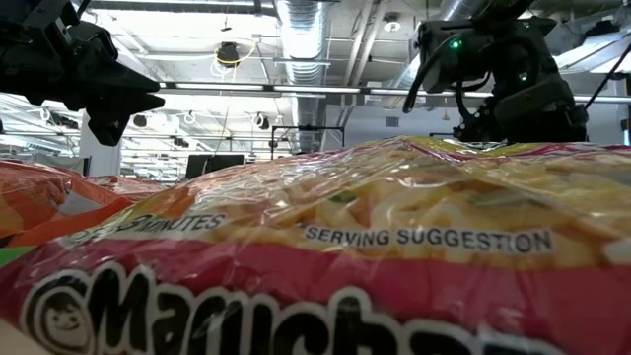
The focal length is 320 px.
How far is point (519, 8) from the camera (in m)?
0.347
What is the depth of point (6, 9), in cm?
35.7
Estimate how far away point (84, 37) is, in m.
0.385
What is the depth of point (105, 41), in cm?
41.5
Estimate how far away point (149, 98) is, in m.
0.402
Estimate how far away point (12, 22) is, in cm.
36.1
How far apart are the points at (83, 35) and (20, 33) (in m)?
0.069
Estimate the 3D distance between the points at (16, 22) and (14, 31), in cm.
1.4
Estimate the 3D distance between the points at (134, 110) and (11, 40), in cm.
15.8
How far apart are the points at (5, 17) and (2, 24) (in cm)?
1.2
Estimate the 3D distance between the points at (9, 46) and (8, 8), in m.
0.044
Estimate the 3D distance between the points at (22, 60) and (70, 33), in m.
0.063
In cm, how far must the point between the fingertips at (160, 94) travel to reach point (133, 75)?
3.4
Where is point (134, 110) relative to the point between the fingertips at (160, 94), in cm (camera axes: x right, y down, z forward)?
-3.4, 1.9, 0.5
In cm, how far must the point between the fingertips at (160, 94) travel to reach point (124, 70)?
4.3
